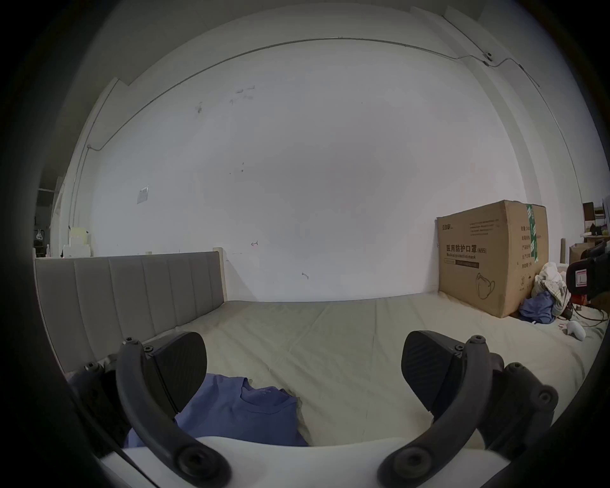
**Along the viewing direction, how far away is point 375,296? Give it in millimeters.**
1081 mm

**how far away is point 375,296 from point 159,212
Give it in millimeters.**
1965 mm

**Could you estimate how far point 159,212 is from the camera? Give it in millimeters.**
1324 mm

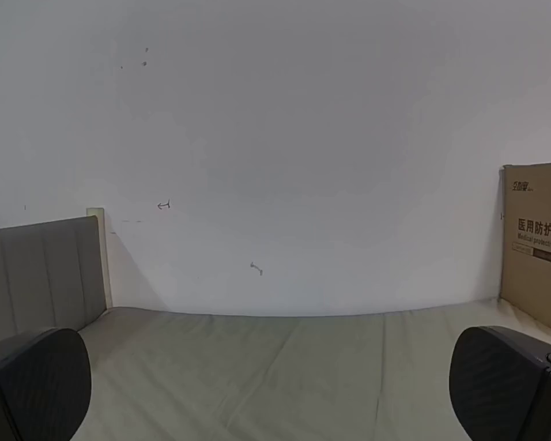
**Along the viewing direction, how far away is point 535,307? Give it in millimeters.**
836 mm

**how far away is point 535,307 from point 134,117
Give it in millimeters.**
1570 mm

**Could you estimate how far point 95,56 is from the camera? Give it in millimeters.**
1101 mm

